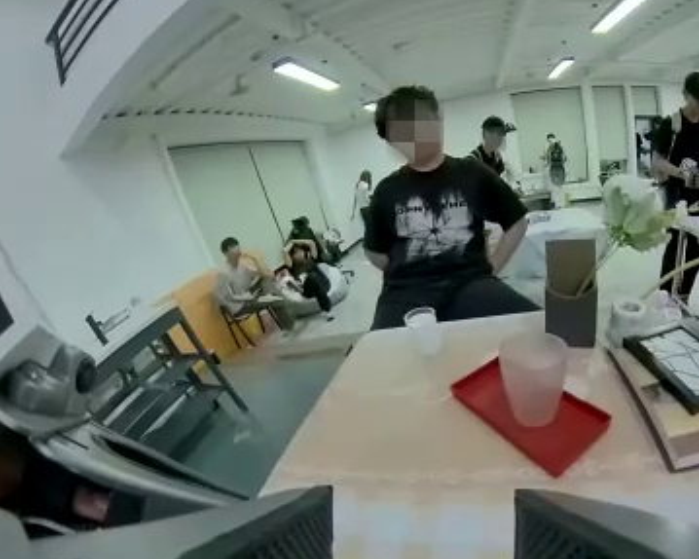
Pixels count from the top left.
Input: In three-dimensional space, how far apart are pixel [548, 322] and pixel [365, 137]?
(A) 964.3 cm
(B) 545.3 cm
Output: B
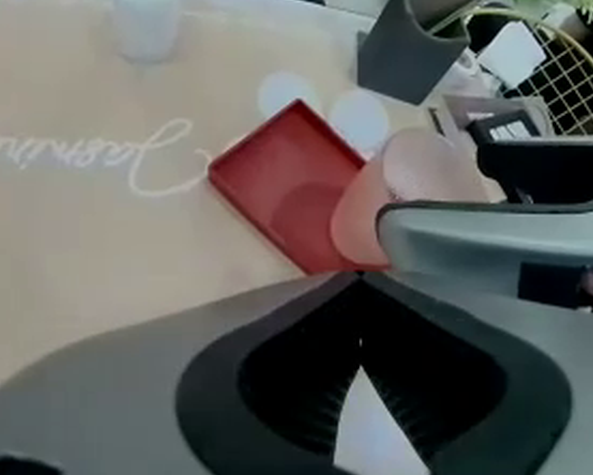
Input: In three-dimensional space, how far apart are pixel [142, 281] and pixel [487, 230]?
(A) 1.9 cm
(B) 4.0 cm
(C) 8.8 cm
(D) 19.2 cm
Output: D
